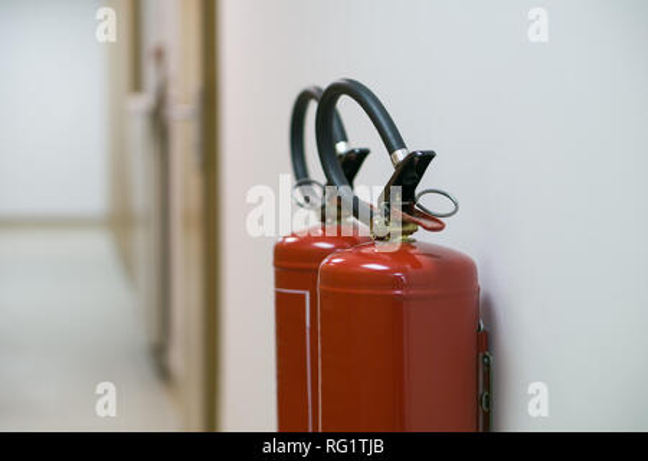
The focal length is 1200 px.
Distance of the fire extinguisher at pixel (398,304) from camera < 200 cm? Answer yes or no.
yes

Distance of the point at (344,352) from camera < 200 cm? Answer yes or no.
yes

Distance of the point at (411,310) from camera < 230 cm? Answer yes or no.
yes

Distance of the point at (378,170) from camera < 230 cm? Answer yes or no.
yes

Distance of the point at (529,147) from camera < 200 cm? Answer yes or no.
yes

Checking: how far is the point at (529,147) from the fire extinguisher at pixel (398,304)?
around 20.2 cm

